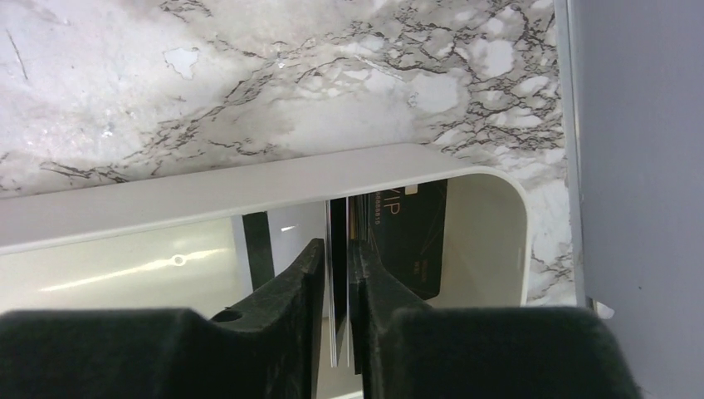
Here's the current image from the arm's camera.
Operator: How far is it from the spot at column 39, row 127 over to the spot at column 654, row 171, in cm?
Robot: 37.5 cm.
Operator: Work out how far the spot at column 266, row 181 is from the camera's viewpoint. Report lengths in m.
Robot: 0.166 m.
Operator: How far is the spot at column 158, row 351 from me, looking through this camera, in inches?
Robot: 1.2 in.
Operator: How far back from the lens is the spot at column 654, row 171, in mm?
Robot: 254 mm.
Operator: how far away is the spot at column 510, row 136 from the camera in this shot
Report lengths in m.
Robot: 0.235 m.
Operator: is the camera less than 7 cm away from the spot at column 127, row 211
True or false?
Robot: False.
